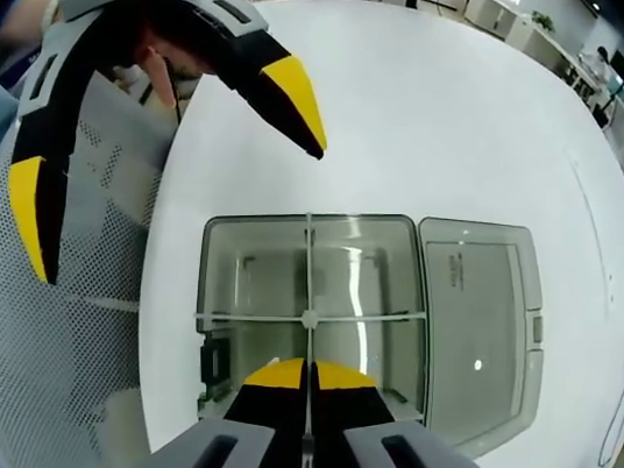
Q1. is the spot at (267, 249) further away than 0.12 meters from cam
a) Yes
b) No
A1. a

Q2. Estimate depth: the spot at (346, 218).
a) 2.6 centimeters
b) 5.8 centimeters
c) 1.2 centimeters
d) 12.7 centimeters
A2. d

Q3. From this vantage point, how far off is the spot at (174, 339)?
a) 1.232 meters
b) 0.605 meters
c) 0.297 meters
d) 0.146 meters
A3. d

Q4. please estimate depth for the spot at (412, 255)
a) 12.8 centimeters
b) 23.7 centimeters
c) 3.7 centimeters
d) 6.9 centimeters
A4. a

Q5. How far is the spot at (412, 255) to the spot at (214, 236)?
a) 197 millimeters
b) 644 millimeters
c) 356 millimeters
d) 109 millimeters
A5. d

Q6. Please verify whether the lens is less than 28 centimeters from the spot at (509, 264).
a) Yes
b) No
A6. a

